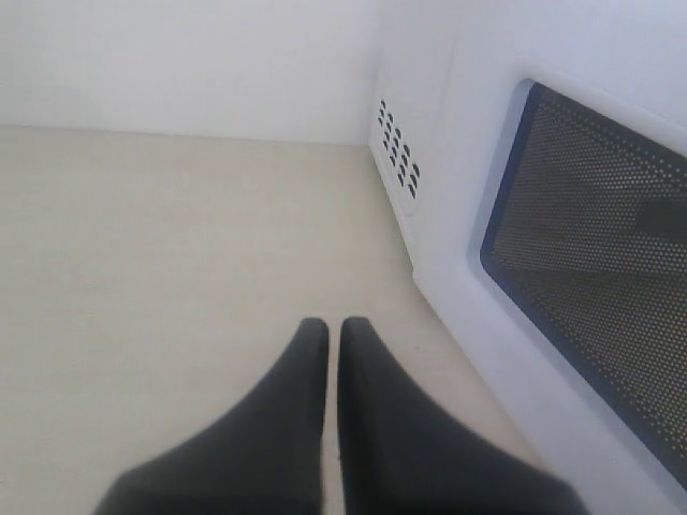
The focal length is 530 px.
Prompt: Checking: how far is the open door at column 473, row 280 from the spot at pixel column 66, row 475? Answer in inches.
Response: Approximately 10.4 inches

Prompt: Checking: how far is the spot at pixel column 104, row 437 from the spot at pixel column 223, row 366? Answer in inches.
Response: Approximately 3.1 inches

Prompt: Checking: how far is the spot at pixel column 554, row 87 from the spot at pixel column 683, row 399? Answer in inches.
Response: Approximately 6.0 inches

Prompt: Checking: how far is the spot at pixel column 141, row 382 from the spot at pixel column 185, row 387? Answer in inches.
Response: Approximately 1.1 inches

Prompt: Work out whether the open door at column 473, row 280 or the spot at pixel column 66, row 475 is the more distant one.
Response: The open door at column 473, row 280

